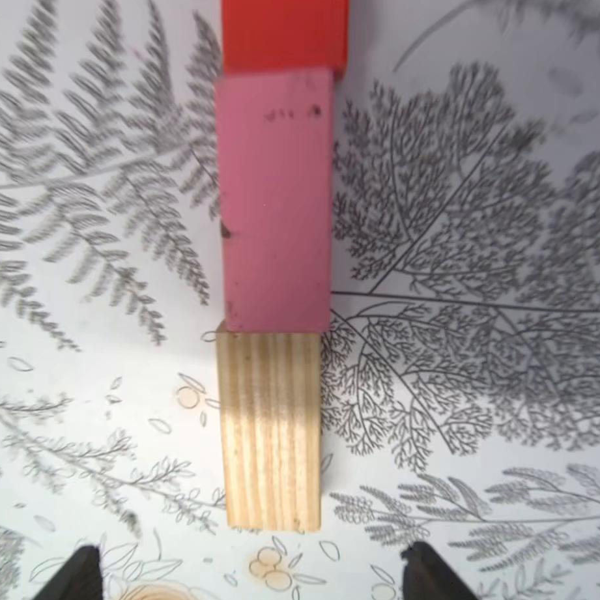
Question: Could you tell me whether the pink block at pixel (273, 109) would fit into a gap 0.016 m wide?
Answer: no

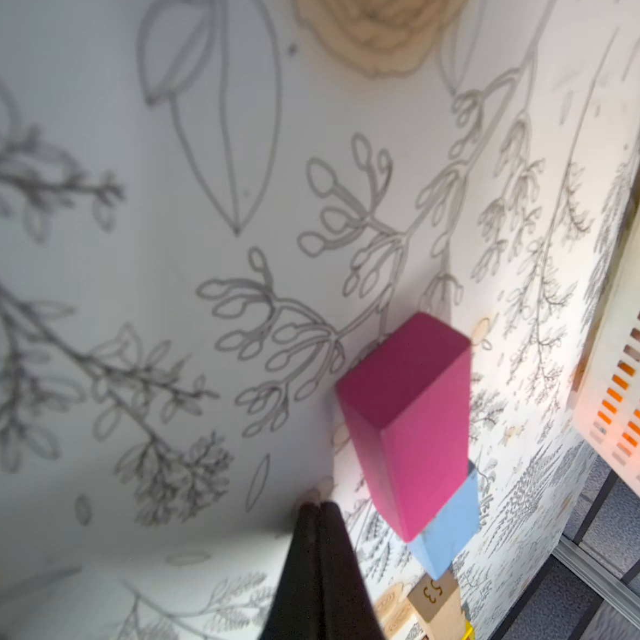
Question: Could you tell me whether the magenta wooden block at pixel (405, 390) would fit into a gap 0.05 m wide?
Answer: yes

